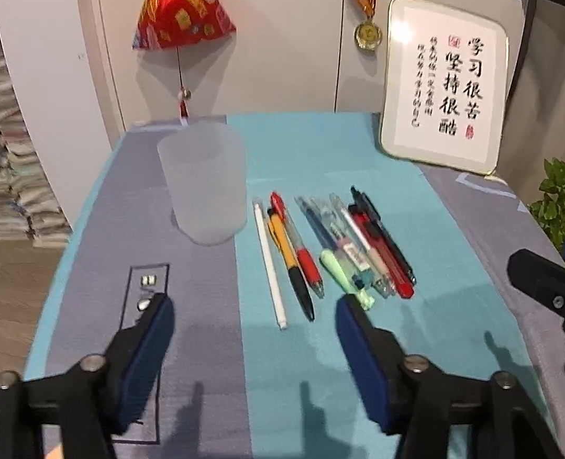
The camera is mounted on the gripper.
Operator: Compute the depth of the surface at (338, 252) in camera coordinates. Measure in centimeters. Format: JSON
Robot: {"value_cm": 28}
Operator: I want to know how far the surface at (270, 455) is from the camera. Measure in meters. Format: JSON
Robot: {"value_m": 0.17}
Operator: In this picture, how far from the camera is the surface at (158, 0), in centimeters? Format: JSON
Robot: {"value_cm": 40}
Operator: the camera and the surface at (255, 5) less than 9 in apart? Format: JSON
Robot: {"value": false}
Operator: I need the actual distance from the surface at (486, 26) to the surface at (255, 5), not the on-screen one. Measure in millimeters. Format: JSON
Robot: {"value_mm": 447}
